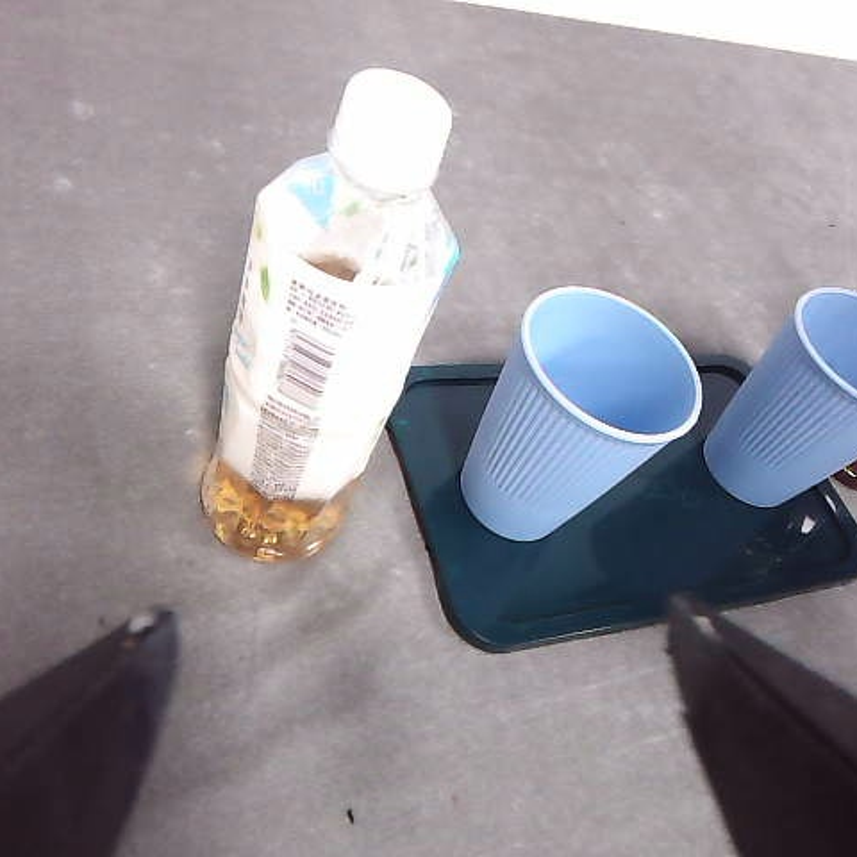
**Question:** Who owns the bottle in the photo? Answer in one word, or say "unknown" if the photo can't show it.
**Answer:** Unknown

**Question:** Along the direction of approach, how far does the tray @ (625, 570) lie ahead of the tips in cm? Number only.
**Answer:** 25.2

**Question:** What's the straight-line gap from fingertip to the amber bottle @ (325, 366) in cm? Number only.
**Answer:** 14.3

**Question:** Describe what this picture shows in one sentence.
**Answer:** A plastic bottle with a white cap and some amber liquid stands on a grey surface beside a dark tray with two blue cups, with two dark gripper jaws in the foreground.

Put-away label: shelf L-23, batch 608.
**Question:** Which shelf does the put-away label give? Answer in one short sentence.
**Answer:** The label gives shelf L-23.

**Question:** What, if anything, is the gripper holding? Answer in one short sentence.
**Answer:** The gripper isn't holding anything.

